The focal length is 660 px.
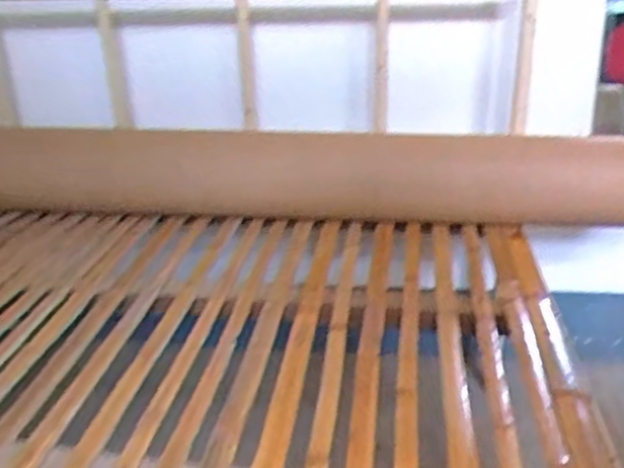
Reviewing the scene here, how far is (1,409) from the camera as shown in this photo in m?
0.831

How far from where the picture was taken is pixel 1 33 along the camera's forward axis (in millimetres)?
1574

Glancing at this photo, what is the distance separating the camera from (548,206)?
1.212 meters

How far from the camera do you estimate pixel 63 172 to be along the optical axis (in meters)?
1.299

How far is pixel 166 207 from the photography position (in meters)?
1.334

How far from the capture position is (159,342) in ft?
3.128

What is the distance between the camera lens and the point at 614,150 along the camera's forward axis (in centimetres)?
122.9

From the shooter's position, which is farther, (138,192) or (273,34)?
(273,34)

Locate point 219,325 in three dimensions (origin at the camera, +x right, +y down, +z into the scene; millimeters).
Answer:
(-142, 141, 1012)

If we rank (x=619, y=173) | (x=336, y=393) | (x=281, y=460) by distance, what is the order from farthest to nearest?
(x=619, y=173)
(x=336, y=393)
(x=281, y=460)

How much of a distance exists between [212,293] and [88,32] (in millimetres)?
801

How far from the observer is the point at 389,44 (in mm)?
1546

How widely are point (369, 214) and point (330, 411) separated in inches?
22.33

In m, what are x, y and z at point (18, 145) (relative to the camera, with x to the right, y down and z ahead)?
(-0.570, -0.172, 1.293)

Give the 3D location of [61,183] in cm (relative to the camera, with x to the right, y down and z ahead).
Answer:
(-49.6, -9.9, 131.5)

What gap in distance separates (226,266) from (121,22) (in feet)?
2.041

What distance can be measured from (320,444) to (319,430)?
0.019 metres

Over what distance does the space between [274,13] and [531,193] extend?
69.6 cm

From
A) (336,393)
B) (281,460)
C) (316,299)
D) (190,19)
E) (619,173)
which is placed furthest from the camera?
(190,19)

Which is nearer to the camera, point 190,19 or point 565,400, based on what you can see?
point 565,400

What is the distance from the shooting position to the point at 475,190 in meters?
1.204

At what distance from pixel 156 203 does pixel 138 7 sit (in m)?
0.449
